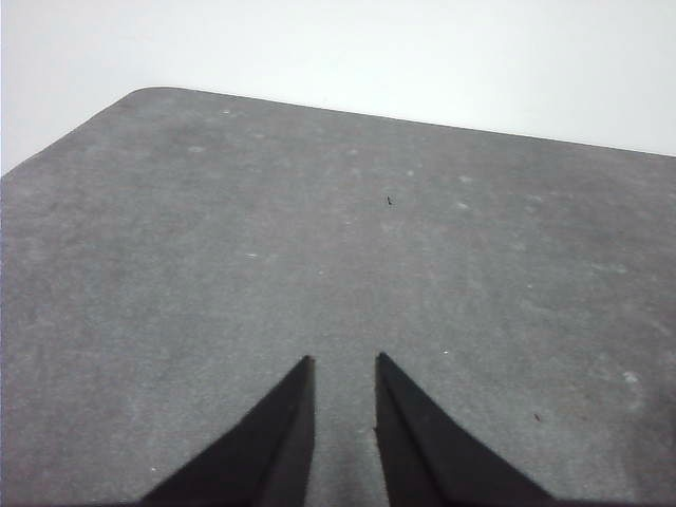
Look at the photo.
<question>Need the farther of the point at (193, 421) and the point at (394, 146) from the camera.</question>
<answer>point at (394, 146)</answer>
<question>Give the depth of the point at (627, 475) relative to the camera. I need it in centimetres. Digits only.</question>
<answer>24.7</answer>
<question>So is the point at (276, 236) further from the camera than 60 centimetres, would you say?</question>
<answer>no</answer>
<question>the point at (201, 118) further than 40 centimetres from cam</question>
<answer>yes</answer>
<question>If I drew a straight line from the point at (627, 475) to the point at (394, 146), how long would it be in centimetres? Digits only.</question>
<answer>45.0</answer>
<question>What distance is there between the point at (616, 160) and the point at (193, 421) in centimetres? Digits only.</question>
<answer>67.2</answer>
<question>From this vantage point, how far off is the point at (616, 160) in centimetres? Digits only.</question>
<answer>68.1</answer>
